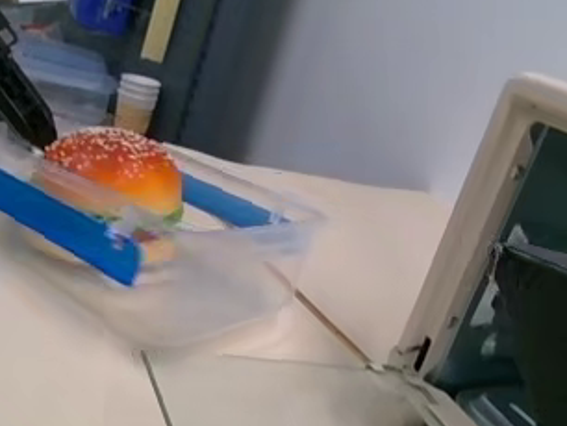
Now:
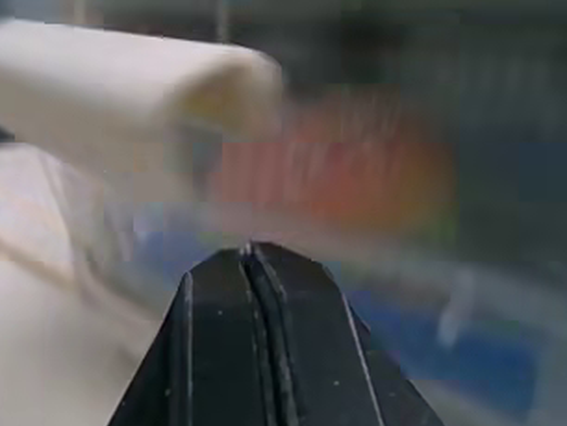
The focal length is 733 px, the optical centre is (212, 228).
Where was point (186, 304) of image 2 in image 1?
on the gripper
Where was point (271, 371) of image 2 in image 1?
on the gripper
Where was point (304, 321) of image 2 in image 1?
on the gripper
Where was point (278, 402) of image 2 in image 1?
on the gripper
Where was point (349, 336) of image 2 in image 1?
on the gripper
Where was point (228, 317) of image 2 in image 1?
on the gripper
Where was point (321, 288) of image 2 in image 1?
on the gripper
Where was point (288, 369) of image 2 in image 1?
on the gripper
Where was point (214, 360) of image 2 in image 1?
on the gripper
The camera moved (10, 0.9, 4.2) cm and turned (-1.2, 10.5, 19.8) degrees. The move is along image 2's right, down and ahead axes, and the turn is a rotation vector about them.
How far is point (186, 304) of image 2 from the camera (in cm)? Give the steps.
Same point in image 1: it moves with the camera, so can't triangulate
Depth: about 7.5 cm
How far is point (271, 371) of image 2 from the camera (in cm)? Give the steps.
Same point in image 1: it moves with the camera, so can't triangulate
Depth: about 6.6 cm
